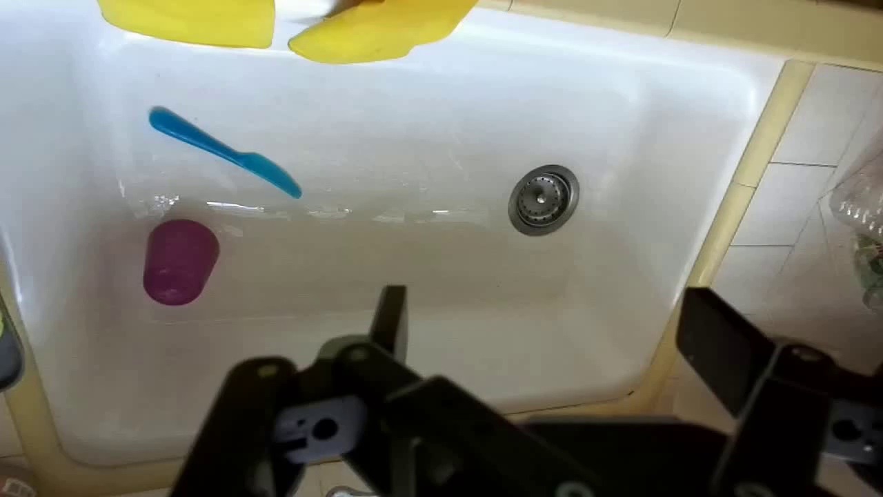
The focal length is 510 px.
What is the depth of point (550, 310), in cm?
82.5
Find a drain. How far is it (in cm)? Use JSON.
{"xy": [543, 199], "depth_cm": 73.7}
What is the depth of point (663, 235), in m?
0.69
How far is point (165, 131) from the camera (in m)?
0.53
